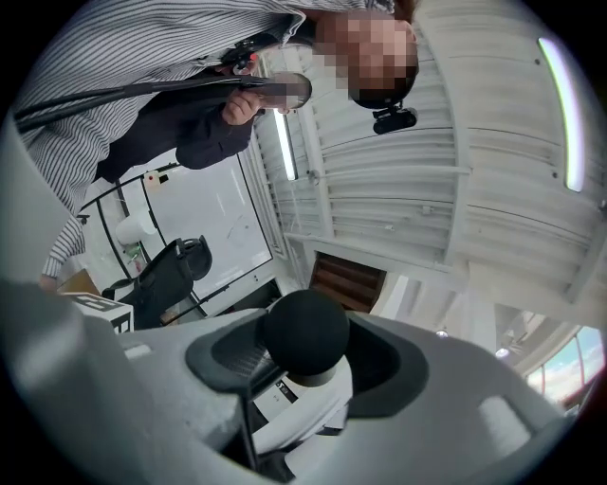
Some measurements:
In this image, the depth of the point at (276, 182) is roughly 3.0 metres.
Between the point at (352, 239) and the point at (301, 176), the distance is 1.4 metres.
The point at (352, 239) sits 2.1 metres from the camera.
